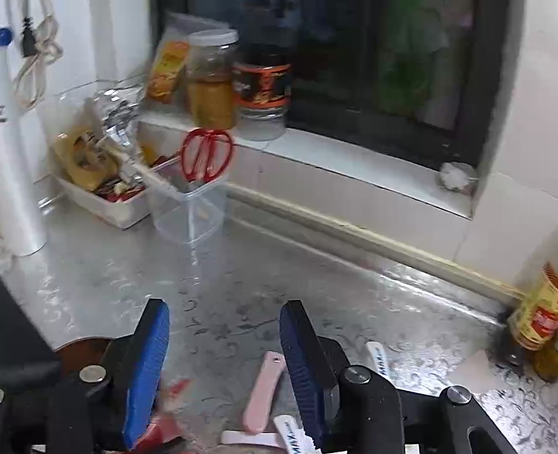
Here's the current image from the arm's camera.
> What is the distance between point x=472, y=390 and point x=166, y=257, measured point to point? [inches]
Looks like 17.1 in.
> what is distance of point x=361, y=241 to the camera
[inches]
Maybe 18.2 in.
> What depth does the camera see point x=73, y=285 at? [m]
The camera is 0.394 m from point x=73, y=285.
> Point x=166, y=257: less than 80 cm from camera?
yes
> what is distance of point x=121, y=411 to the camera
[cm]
Estimated at 6.3 cm.
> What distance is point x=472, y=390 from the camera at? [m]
Looks like 0.327 m.
